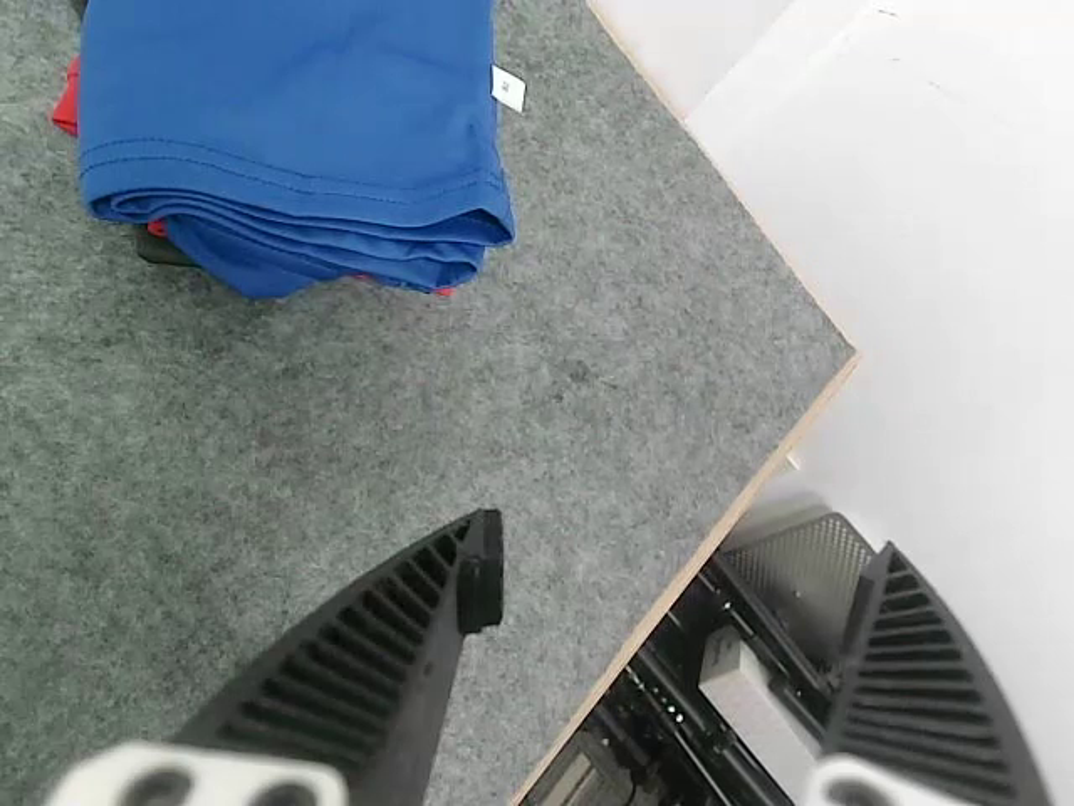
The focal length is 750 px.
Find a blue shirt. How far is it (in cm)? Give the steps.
Location: (287, 118)
Edge pixels: (79, 149), (497, 149)
Size in the image = 497 - 79 = 418 px
Physical size ~ 14.0 cm
Distance from the camera = focal length * physical size / size in the image = 750 * 14.0 / 418 = 25.1 cm
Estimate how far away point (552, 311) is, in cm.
37.2
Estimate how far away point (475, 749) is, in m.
0.27
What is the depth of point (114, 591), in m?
0.24
